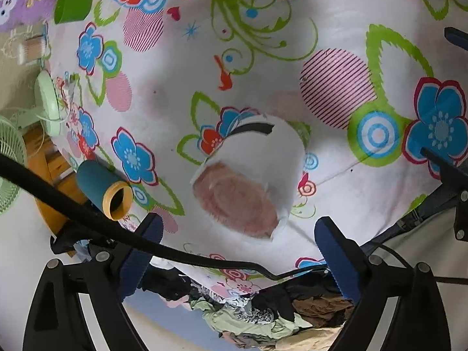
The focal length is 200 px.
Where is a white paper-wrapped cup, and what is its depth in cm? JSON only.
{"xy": [247, 185], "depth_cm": 9.6}
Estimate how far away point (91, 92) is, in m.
0.220
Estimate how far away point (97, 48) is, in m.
0.180
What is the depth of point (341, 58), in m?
0.113
